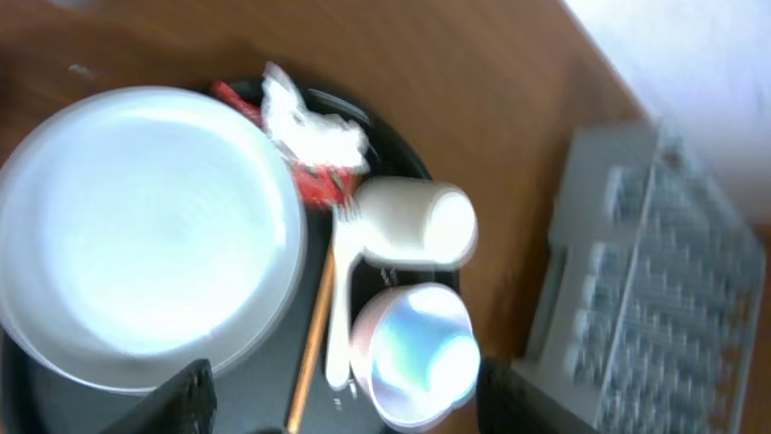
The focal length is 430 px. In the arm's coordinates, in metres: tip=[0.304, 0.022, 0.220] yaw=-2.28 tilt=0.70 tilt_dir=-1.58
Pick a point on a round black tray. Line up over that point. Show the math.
Round black tray: at (54, 412)
Going straight down, the gripper lands at: (161, 270)
Error right in the image ≈ -0.060 m
Error up in the image ≈ -0.082 m
Image right, in the arm's axes = (cos(yaw), sin(yaw)) = (cos(-2.28), sin(-2.28)) = (-0.651, -0.759)
Image up, in the arm's axes = (-sin(yaw), cos(yaw)) = (0.759, -0.651)
Move = error right × image right + error up × image up = -0.060 × (-0.651, -0.759) + (-0.082) × (0.759, -0.651) = (-0.023, 0.099) m
Goal = tip + move = (0.304, 0.022) + (-0.023, 0.099) = (0.281, 0.121) m
Distance to move = √((-0.023)² + 0.099²) = 0.102 m
Lined up already (within 0.02 m)? 0.102 ≥ 0.02, so no
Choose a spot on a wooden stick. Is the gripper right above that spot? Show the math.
Wooden stick: at (325, 287)
Going straight down, the gripper lands at: (161, 270)
Error right in the image ≈ 0.128 m
Error up in the image ≈ -0.023 m
Image right, in the arm's axes = (cos(yaw), sin(yaw)) = (cos(-2.28), sin(-2.28)) = (-0.651, -0.759)
Image up, in the arm's axes = (-sin(yaw), cos(yaw)) = (0.759, -0.651)
Move = error right × image right + error up × image up = 0.128 × (-0.651, -0.759) + (-0.023) × (0.759, -0.651) = (-0.101, -0.082) m
Goal = tip + move = (0.304, 0.022) + (-0.101, -0.082) = (0.203, -0.060) m
Distance to move = √((-0.101)² + (-0.082)²) = 0.130 m
Lined up (within 0.02 m)? 0.130 ≥ 0.02, so no
